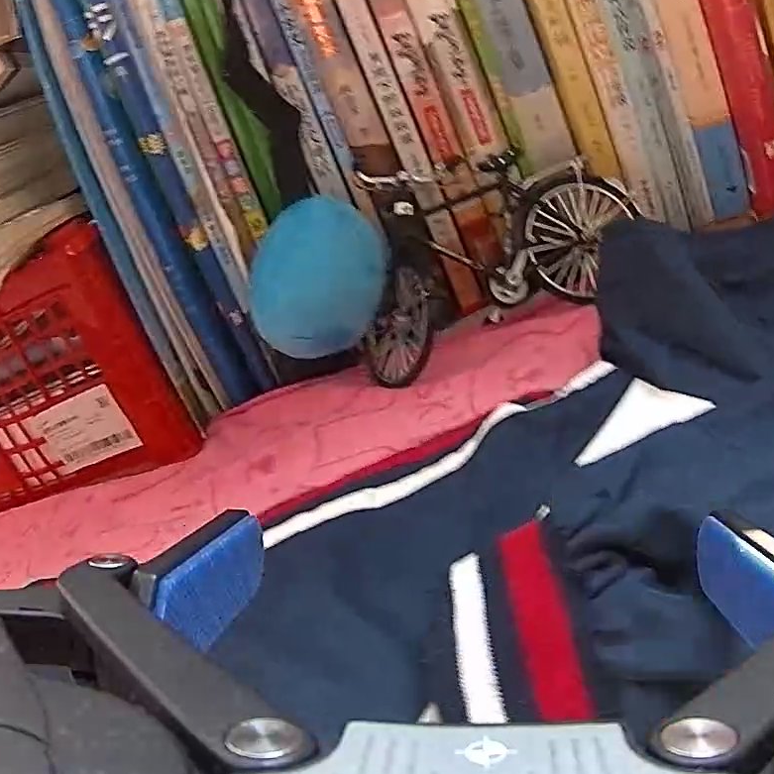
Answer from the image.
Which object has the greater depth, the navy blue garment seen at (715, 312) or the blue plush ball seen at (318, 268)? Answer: the blue plush ball
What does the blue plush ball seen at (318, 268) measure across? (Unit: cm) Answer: ~6.2 centimetres
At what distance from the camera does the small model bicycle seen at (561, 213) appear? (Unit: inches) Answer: ~14.6 inches
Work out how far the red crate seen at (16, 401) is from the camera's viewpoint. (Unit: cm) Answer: ~35.7 centimetres
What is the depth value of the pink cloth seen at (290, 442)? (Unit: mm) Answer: ~343 millimetres
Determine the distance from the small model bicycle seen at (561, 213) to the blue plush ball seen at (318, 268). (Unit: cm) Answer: ~12.6 centimetres
